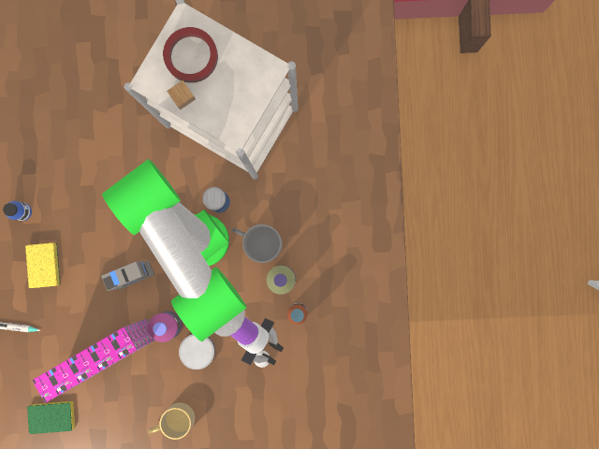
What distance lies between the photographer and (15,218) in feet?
7.230

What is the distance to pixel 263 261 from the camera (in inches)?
85.23

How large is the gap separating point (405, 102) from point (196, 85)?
4.413 ft

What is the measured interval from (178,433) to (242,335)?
1.693ft

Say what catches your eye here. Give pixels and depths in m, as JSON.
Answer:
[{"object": "can", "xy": [197, 352], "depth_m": 2.229}, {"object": "mug", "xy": [175, 421], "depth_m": 2.254}]

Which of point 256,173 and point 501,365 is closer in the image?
point 256,173

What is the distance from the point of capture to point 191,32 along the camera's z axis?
175.3 cm

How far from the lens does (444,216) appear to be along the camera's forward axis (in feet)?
9.796

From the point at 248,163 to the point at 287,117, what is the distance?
38.4 cm

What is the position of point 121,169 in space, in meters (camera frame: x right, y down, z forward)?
(-0.434, -0.133, 2.282)

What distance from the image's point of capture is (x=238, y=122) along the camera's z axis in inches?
69.68

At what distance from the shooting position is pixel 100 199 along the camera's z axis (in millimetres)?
2280

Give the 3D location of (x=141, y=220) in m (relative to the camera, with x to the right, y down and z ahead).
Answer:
(-0.285, -0.008, 1.692)

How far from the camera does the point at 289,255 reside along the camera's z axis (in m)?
2.271

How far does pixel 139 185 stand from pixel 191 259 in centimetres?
16.6

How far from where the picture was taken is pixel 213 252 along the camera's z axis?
216.3cm

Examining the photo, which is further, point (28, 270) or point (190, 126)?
point (28, 270)

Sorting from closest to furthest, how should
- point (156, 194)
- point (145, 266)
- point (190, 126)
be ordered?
point (156, 194)
point (190, 126)
point (145, 266)
